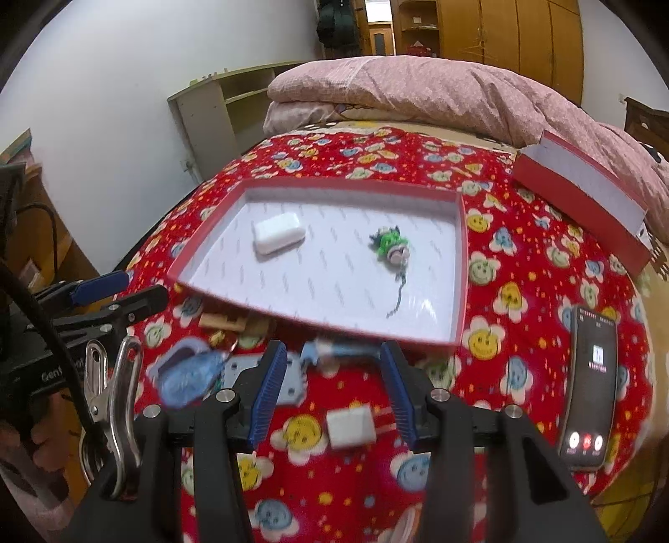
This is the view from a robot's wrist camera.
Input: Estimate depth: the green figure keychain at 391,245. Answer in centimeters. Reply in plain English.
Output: The estimated depth of the green figure keychain at 391,245 from the camera is 22.7 centimeters.
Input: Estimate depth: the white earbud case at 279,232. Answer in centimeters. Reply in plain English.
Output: The estimated depth of the white earbud case at 279,232 from the camera is 25.8 centimeters.
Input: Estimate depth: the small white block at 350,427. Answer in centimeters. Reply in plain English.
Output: The estimated depth of the small white block at 350,427 from the camera is 14.1 centimeters.
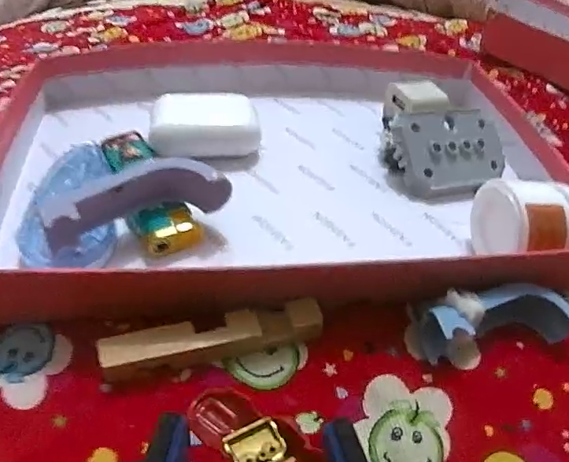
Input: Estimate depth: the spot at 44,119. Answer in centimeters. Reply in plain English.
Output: The estimated depth of the spot at 44,119 from the camera is 25.5 centimeters.
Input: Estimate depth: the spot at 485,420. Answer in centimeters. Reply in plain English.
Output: The estimated depth of the spot at 485,420 from the camera is 15.1 centimeters.
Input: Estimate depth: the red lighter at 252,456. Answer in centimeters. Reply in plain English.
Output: The estimated depth of the red lighter at 252,456 from the camera is 10.3 centimeters.
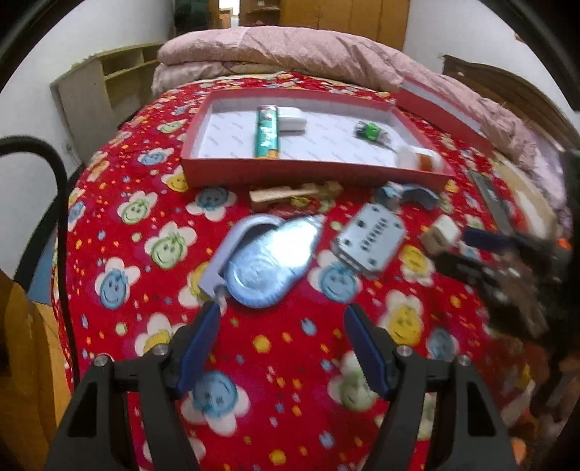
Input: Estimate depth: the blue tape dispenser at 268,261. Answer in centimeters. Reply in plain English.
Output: The estimated depth of the blue tape dispenser at 268,261 from the camera is 14.0 centimeters.
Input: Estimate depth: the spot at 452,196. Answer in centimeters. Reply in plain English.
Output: The estimated depth of the spot at 452,196 from the camera is 21.0 centimeters.
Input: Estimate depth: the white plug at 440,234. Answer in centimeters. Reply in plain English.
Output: The estimated depth of the white plug at 440,234 from the camera is 14.8 centimeters.
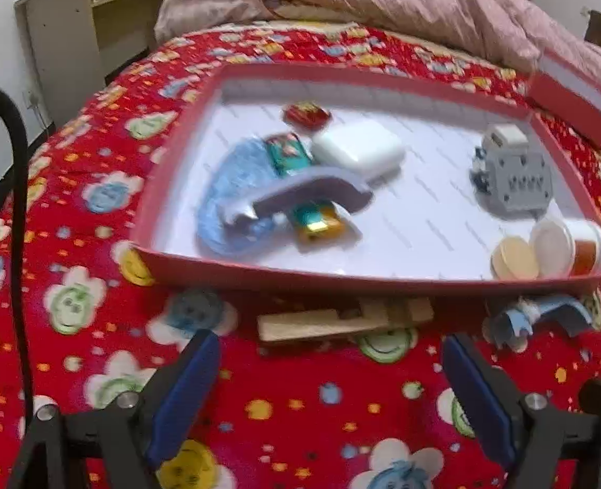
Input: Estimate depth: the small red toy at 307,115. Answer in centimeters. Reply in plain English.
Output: The estimated depth of the small red toy at 307,115 from the camera is 20.4 centimeters.
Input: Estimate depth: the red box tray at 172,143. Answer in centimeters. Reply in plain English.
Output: The estimated depth of the red box tray at 172,143 from the camera is 15.5 centimeters.
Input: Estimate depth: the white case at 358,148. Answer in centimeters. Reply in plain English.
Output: The estimated depth of the white case at 358,148 from the camera is 17.2 centimeters.
